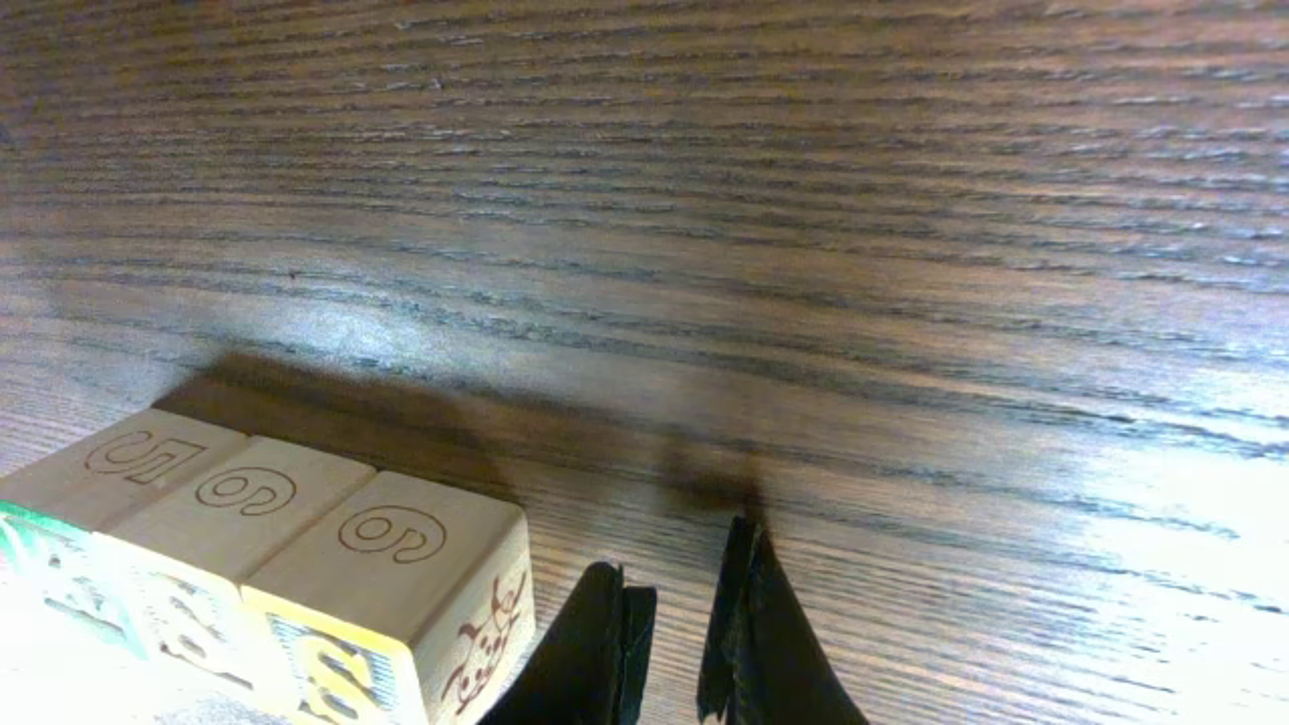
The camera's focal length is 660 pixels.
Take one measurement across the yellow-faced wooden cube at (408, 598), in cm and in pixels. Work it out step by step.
Real size ≈ 4.4 cm
Edge pixels: (244, 598), (530, 598)
Apparent size = 530 - 244 = 286 px
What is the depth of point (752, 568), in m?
0.081
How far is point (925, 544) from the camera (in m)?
0.088
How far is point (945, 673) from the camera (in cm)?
9.5
